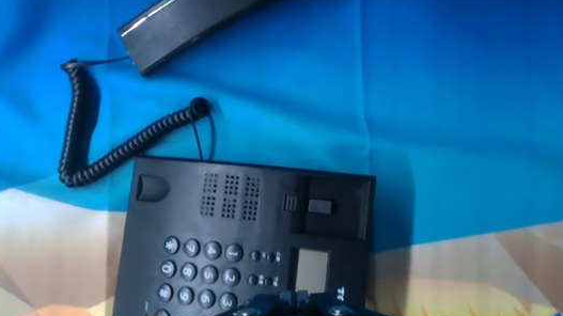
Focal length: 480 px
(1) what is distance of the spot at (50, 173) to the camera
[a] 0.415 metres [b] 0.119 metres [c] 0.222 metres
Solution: [a] 0.415 metres
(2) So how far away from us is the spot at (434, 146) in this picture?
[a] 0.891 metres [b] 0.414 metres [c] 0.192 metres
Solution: [b] 0.414 metres
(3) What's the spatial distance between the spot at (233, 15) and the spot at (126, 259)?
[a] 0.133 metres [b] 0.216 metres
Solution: [b] 0.216 metres
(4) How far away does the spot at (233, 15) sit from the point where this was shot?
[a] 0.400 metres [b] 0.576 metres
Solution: [a] 0.400 metres
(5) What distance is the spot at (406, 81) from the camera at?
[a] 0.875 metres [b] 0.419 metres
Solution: [b] 0.419 metres
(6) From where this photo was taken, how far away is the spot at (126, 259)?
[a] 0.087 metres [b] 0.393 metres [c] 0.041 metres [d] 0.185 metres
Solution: [b] 0.393 metres
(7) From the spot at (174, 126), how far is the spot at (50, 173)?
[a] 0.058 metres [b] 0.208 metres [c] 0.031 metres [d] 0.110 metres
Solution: [d] 0.110 metres
